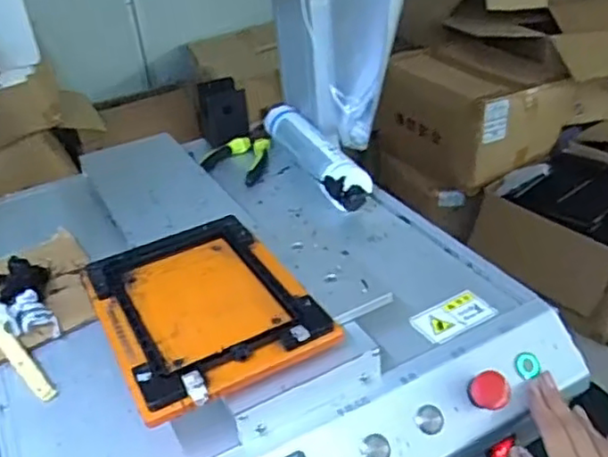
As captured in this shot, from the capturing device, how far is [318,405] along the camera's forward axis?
476 millimetres

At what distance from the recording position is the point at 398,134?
2027 millimetres

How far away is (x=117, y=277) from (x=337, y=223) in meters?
0.259

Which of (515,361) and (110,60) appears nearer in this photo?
(515,361)

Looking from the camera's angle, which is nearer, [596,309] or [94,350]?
[94,350]

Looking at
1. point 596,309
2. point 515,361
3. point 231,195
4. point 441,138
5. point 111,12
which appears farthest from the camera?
point 111,12

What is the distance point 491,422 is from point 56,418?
33.7 cm

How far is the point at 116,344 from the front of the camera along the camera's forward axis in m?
0.480

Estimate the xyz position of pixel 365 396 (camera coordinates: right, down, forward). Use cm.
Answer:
(4.6, 12.7, 48.1)

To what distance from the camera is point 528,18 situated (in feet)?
6.911

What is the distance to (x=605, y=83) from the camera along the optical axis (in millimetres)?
2066

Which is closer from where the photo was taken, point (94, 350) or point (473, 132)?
point (94, 350)

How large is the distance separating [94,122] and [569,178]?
1.442m

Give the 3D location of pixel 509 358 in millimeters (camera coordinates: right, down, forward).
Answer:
(166, 105, 514)

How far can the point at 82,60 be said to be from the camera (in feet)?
7.019

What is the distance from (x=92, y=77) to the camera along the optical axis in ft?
7.162

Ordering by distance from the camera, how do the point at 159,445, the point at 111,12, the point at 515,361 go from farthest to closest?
the point at 111,12 → the point at 515,361 → the point at 159,445

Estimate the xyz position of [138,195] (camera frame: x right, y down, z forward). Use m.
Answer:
(-0.188, -0.038, 0.722)

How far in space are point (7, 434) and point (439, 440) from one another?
0.329 m

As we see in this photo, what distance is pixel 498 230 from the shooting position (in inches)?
69.17

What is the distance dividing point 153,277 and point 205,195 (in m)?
0.181

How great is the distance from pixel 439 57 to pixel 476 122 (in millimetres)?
511

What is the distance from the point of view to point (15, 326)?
1.821 ft
